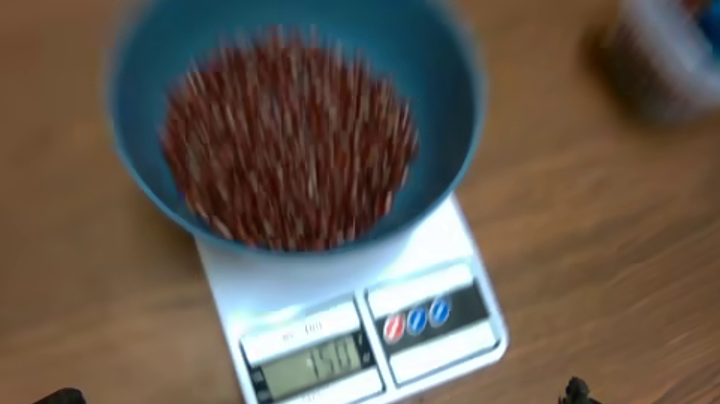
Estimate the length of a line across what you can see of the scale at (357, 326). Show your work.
Real size ≈ 15.3 cm
Opposite edges: (229, 346), (484, 269)
Apparent size = √((484 − 229)² + (346 − 269)²) = 266 px
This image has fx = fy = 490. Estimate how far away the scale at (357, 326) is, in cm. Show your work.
Depth = focal length × real size / apparent size = 490 × 15.3 / 266 = 28.2 cm
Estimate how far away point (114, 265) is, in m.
0.287
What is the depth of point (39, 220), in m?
0.289
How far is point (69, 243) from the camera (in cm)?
28.8
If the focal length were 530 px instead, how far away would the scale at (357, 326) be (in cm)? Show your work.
Depth = focal length × real size / apparent size = 530 × 15.3 / 266 = 30.5 cm
